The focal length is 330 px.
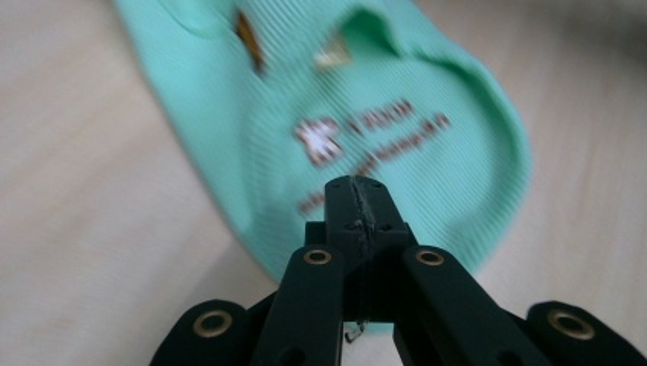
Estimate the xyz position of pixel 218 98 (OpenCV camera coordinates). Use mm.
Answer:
(-49, -40, 156)

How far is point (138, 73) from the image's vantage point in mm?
154

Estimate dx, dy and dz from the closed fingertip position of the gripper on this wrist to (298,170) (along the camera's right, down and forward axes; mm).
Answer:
(-21, -13, 37)

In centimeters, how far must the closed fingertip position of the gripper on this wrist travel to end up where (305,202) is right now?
3.6

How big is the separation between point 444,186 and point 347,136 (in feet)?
0.175

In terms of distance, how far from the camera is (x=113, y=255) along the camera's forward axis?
123mm

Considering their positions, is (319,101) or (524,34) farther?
(524,34)

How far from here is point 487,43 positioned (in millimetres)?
206

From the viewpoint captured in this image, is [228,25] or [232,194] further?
[228,25]

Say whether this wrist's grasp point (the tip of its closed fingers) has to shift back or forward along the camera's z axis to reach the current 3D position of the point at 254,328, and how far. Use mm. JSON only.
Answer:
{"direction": "back", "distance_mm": 57}

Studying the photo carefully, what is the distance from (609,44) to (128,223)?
0.312 metres

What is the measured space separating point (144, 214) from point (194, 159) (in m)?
0.030

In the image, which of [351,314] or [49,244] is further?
[49,244]

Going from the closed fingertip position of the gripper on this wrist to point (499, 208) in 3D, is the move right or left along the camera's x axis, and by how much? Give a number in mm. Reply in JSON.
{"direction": "right", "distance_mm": 76}

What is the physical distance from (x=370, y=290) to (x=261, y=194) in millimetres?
78

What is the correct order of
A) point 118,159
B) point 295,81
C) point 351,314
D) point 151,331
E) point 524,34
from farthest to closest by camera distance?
1. point 524,34
2. point 295,81
3. point 118,159
4. point 151,331
5. point 351,314

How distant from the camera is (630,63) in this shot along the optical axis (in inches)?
8.84

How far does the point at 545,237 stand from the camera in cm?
16.1

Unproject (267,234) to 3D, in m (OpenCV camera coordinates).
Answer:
(-0.023, 0.021, 0.136)

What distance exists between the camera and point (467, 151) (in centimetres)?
17.1

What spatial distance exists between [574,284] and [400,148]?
0.338 feet

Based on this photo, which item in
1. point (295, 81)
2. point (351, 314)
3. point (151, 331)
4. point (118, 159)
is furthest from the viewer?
point (295, 81)

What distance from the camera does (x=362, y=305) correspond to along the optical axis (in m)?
0.077

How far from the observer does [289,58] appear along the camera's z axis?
0.516 feet

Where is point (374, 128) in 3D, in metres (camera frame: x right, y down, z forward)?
(0.025, -0.027, 0.166)

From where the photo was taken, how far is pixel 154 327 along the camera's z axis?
0.385 feet
